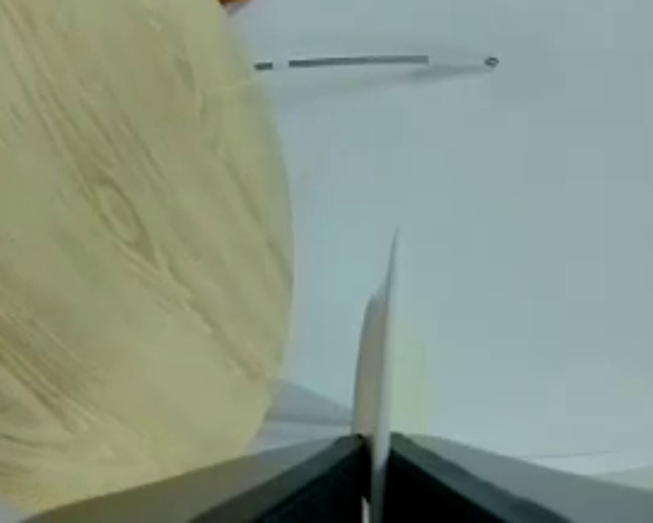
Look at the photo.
range to the table @ (75,225) - 0.234m
range to the point at (307,15) - 0.849m
range to the point at (121,1) - 0.258m
